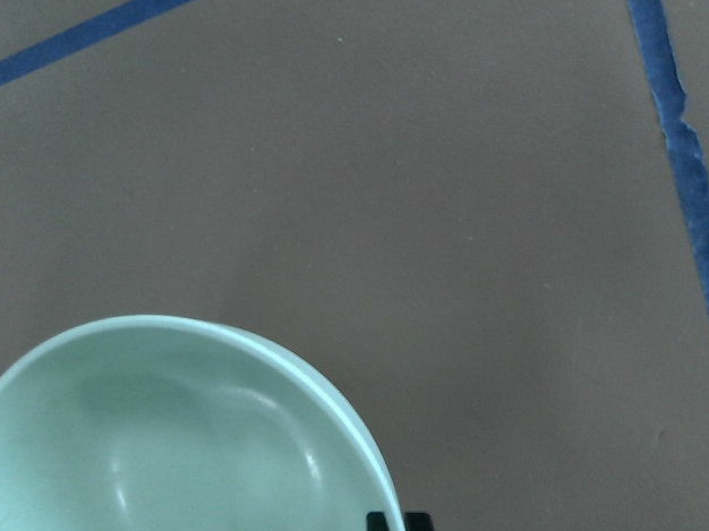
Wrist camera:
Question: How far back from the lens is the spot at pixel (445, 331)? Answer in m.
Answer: About 0.192 m.

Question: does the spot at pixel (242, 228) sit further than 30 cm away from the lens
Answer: No.

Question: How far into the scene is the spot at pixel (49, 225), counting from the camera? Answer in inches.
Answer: About 8.9 in.

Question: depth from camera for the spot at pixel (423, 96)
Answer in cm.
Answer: About 18.6 cm.

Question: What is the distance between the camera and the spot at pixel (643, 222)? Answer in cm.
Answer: About 17.4 cm.

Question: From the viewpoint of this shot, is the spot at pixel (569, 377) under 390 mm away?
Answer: Yes.

